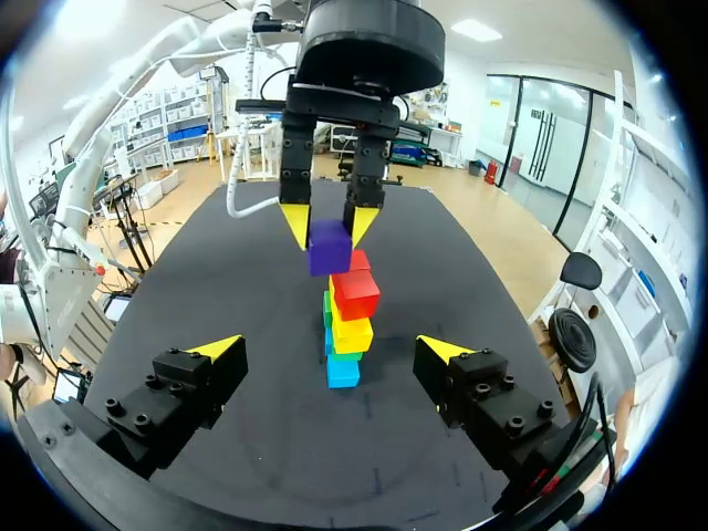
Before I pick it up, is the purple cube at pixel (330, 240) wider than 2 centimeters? yes
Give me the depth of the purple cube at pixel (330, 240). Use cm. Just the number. 16.9
